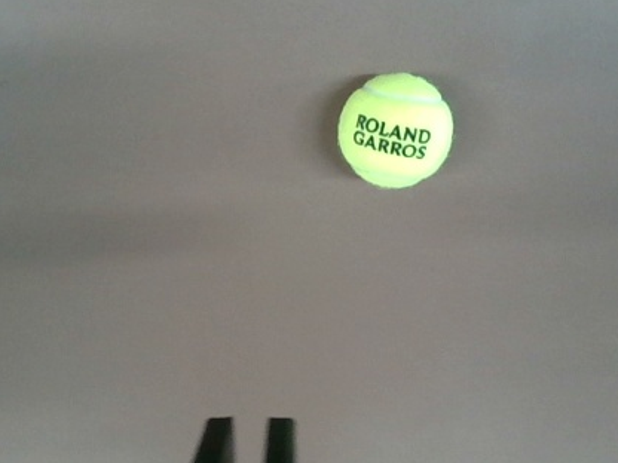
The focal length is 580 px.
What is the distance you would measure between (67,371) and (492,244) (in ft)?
1.121

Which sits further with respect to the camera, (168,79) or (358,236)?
(358,236)

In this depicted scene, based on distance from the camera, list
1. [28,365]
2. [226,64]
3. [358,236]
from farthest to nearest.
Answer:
[28,365]
[358,236]
[226,64]

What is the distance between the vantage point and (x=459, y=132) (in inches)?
15.38

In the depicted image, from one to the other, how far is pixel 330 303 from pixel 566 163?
0.194 meters

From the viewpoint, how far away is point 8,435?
46.9 centimetres

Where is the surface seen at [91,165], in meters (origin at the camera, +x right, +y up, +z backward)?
(-0.147, 0.045, -0.383)

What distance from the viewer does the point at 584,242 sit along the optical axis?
430mm

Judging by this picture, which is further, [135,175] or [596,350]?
[596,350]

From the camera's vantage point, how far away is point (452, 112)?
1.262 ft

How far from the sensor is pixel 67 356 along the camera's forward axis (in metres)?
0.442

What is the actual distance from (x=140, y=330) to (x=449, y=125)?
0.888 ft

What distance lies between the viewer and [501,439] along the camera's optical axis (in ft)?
1.649

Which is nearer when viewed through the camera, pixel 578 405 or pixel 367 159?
pixel 367 159

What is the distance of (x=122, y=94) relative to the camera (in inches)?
14.39

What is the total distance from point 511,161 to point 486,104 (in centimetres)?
4.5

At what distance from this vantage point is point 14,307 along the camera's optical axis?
1.384 feet

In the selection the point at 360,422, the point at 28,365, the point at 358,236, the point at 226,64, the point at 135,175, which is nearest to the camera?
the point at 226,64

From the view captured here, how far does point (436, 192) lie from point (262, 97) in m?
0.137

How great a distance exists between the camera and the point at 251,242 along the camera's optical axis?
1.355ft

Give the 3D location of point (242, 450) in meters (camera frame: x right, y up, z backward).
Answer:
(-0.057, -0.188, -0.490)

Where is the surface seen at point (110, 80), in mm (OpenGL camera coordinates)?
(-126, 96, -362)
